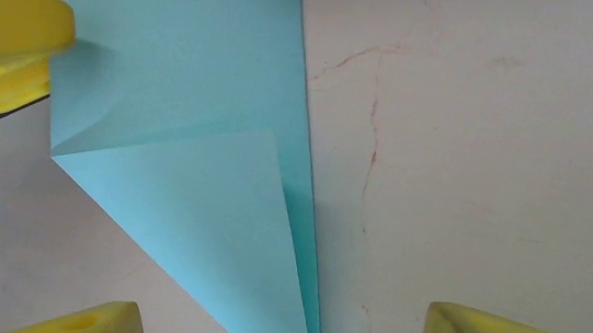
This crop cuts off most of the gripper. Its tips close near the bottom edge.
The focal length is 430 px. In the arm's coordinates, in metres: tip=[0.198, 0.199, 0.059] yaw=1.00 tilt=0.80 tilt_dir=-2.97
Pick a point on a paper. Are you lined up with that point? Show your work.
Paper: pixel (181, 127)
Going straight down, the gripper lands at: (372, 290)
Gap right in the picture ≈ -0.064 m
Gap up in the picture ≈ 0.054 m
Picture right, in the arm's axes = (cos(yaw), sin(yaw)) = (cos(1.00), sin(1.00)) = (0.540, 0.841)
Picture up, in the arm's axes = (-sin(yaw), cos(yaw)) = (-0.841, 0.540)
Move = gap right × picture right + gap up × picture up = -0.064 × (0.540, 0.841) + 0.054 × (-0.841, 0.540) = (-0.080, -0.025) m
New position = tip + move = (0.198, 0.199) + (-0.080, -0.025) = (0.118, 0.174) m
Length of the move = √((-0.080)² + (-0.025)²) = 0.084 m
Lined up (within 0.02 m)? 0.084 ≥ 0.02, so no
